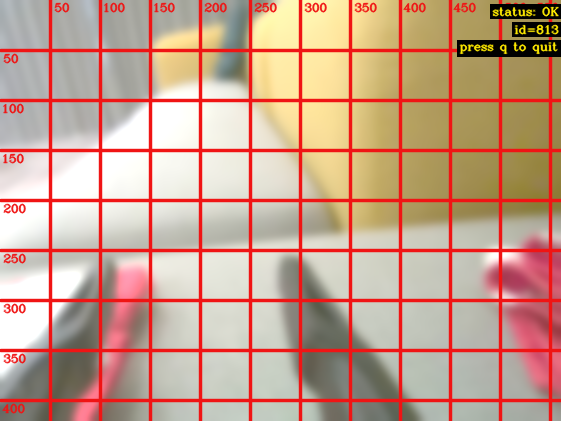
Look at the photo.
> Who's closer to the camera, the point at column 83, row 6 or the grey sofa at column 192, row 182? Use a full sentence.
Between the point at column 83, row 6 and the grey sofa at column 192, row 182, the lens is nearest to the grey sofa at column 192, row 182.
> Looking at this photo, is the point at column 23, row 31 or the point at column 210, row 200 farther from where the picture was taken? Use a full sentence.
Seen from the camera, of the point at column 23, row 31 and the point at column 210, row 200 the further one is the point at column 23, row 31.
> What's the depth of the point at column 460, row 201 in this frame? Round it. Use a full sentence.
The point at column 460, row 201 has a depth from the camera of 0.6 m.
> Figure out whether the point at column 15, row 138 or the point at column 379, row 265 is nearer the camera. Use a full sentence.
Weighing the point at column 379, row 265 against the point at column 15, row 138 for camera distance, the nearer is the point at column 379, row 265.
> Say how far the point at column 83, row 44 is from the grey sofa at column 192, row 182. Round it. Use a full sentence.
A straight line from the point at column 83, row 44 to the grey sofa at column 192, row 182 would be 3.4 m long.
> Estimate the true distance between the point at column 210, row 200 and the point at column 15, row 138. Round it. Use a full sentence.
A string stretched from the point at column 210, row 200 to the point at column 15, row 138 would measure 3.8 m.
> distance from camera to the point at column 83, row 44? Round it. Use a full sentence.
In this image, the depth of the point at column 83, row 44 is roughly 3.3 m.
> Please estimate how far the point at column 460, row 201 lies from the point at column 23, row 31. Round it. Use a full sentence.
Measured in 3D, the distance from the point at column 460, row 201 to the point at column 23, row 31 is 3.9 m.
